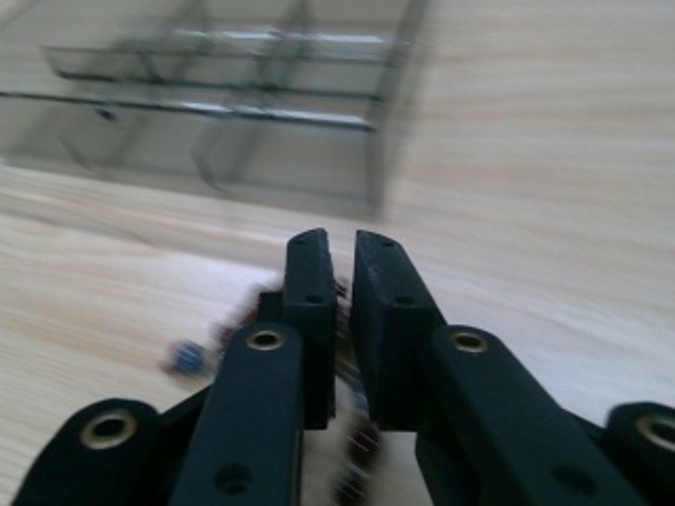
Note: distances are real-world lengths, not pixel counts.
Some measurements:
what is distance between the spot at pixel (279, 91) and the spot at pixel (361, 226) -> Roughly 3.6 inches in a straight line.
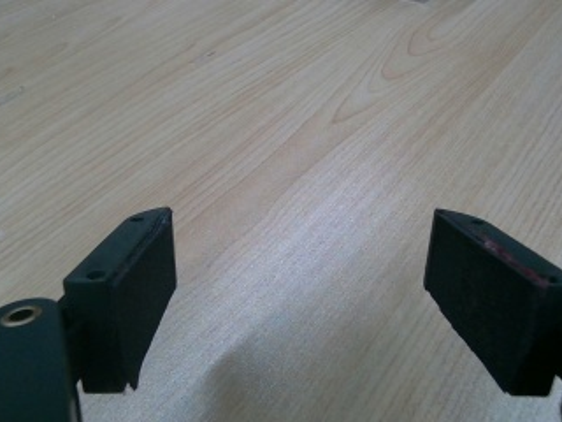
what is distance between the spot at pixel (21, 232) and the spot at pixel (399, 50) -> Roughly 8.6 inches in a straight line.
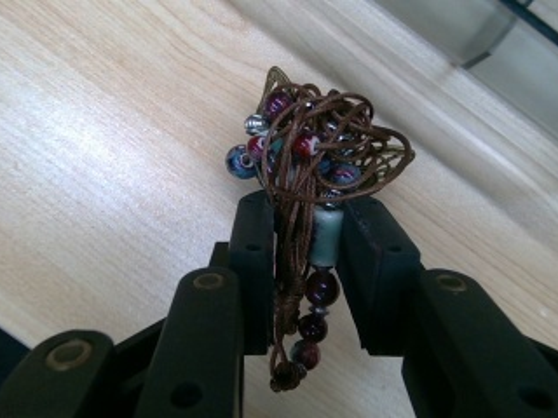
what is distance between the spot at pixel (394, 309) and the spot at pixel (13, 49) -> Roughly 5.6 inches in a straight line.
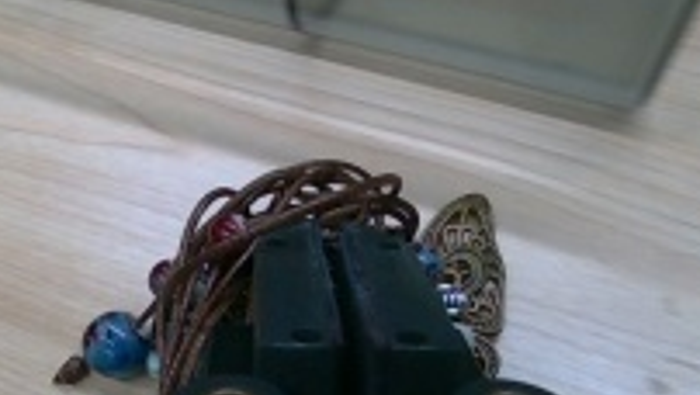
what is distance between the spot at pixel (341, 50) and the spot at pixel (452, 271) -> Roughly 2.6 inches in a straight line.
